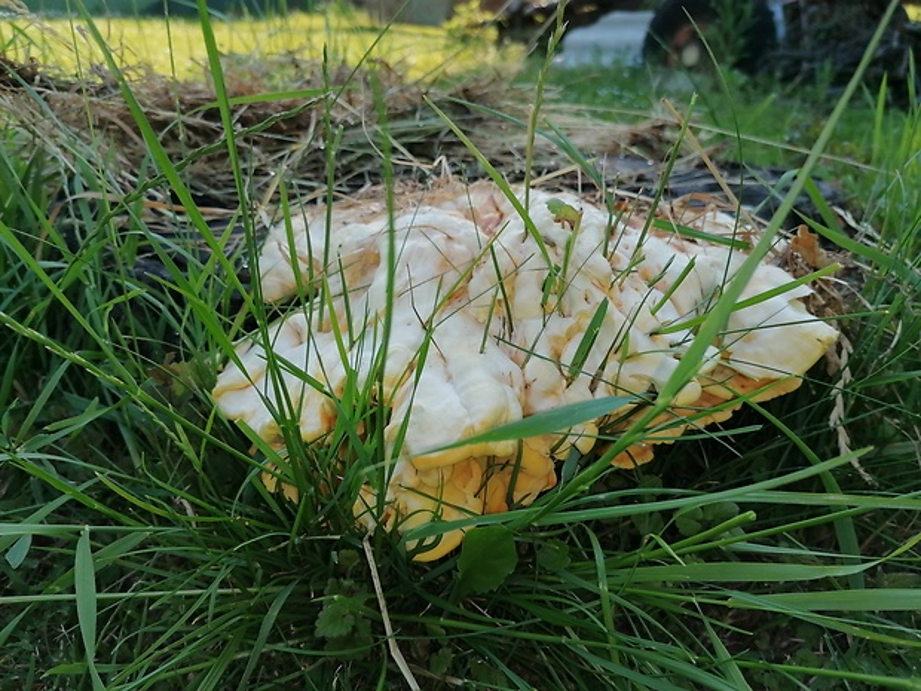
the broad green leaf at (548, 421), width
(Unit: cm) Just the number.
1.1
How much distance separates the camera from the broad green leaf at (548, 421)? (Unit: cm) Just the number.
60.9
